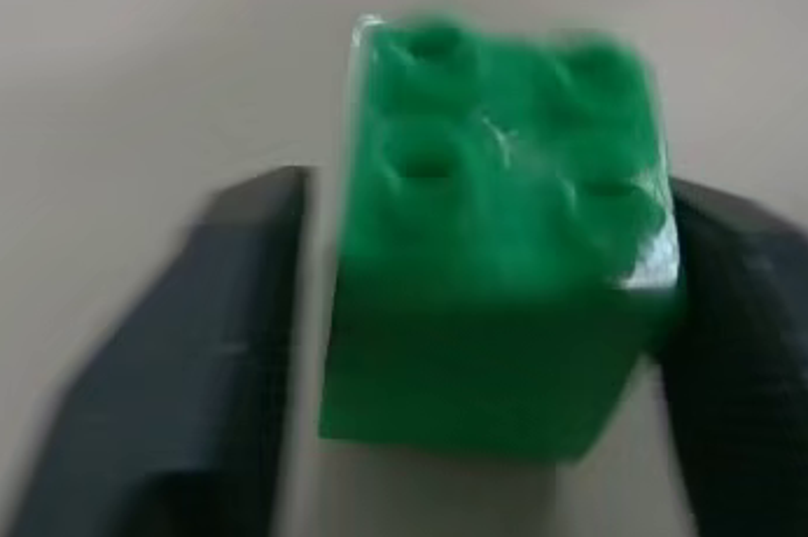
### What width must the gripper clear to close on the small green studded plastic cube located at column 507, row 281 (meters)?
About 0.03 m across.

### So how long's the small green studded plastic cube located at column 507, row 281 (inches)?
2 in.

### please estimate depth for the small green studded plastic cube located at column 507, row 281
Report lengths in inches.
The small green studded plastic cube located at column 507, row 281 sits about 3 in away.

